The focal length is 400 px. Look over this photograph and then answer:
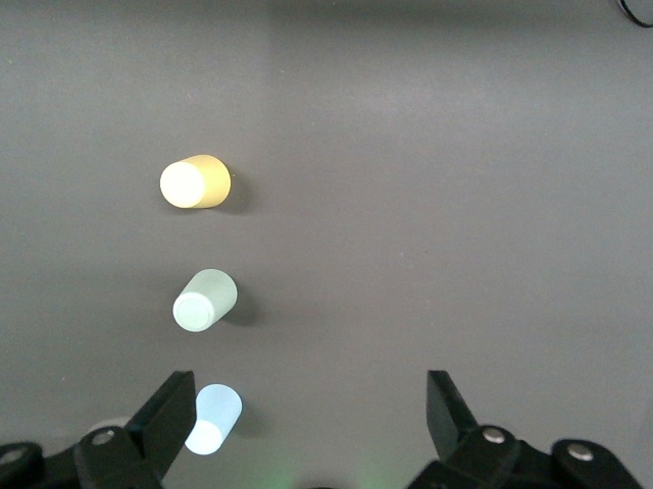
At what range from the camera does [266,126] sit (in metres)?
0.551

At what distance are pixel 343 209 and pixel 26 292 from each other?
513 mm

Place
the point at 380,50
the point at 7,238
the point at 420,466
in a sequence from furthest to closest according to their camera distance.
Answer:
the point at 420,466 > the point at 7,238 > the point at 380,50

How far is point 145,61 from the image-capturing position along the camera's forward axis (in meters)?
0.534

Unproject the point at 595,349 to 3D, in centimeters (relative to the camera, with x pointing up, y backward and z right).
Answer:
(-16.4, -61.6, 41.9)

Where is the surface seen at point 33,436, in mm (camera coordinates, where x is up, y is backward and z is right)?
(-325, -668, -505)

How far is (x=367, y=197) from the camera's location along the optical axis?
570mm

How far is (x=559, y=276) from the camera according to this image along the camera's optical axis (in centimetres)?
59.1

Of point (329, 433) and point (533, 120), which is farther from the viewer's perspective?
point (329, 433)

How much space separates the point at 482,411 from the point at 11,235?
31.01 inches

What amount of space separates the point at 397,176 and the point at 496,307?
25.3 centimetres

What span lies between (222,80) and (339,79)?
0.522 ft

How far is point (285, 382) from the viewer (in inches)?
25.12

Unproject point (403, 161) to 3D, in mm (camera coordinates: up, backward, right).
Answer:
(120, -558, 105)

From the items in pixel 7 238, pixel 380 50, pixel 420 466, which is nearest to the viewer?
pixel 380 50

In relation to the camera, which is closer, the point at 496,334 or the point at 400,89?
the point at 400,89

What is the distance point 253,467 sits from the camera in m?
0.675

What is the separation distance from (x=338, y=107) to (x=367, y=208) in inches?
5.76

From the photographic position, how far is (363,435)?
65.7 centimetres

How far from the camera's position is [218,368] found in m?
0.635

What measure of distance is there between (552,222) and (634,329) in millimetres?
224

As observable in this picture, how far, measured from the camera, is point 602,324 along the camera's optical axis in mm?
606

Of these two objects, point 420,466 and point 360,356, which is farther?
point 420,466
